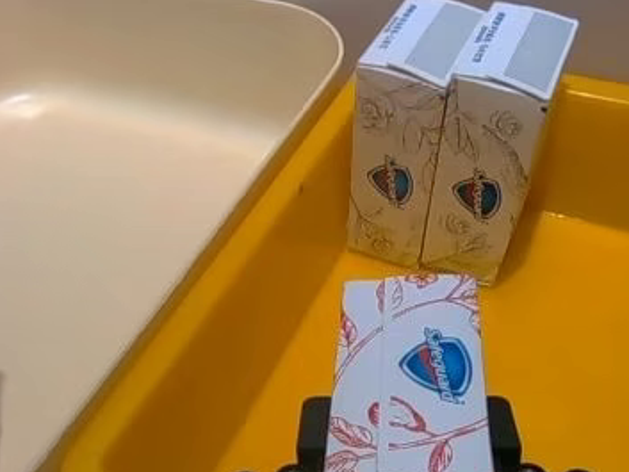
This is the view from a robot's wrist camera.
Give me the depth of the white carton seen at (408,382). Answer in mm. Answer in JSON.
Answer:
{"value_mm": 152}
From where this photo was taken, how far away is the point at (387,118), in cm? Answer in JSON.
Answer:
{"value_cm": 26.6}
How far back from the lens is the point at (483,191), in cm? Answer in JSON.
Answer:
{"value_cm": 27.0}
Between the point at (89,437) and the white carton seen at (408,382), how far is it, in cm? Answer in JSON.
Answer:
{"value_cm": 8.8}
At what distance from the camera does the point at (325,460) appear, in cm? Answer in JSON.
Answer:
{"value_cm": 14.9}
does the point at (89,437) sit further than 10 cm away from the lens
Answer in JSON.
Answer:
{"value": true}
